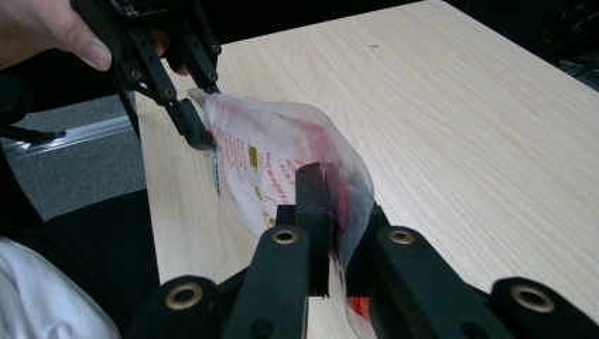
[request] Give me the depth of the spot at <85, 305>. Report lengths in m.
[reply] That's 0.297 m.
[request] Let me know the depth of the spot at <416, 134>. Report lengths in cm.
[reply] 37.7 cm, roughly.
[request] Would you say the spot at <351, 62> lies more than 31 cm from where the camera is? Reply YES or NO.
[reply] YES.
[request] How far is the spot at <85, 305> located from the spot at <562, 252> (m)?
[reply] About 0.457 m apart.
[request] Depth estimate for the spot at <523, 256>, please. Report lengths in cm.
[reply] 28.0 cm from the camera.
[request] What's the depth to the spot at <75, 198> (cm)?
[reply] Its depth is about 106.7 cm.
